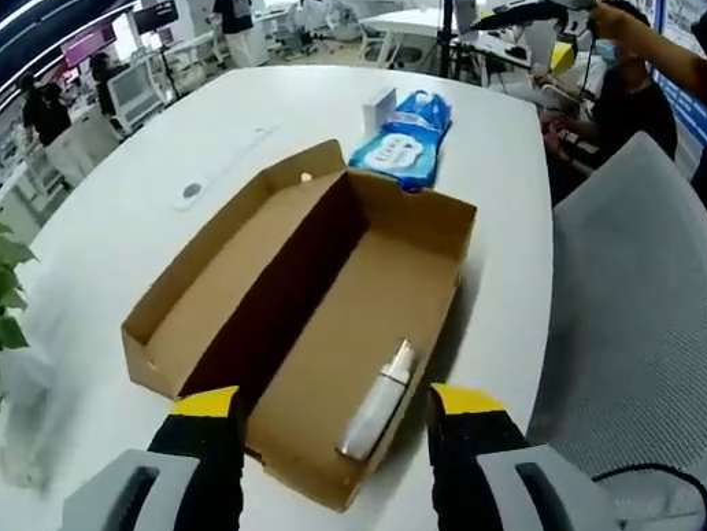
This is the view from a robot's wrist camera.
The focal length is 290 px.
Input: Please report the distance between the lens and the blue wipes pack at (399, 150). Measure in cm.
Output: 42.5cm
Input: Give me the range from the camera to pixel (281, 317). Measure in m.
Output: 0.283m
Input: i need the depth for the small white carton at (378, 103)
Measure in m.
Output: 0.481m
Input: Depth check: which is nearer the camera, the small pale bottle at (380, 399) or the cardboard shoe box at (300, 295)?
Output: the small pale bottle
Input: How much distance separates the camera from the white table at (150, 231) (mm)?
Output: 414mm
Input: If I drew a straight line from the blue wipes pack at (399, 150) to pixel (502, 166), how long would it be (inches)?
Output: 7.8in
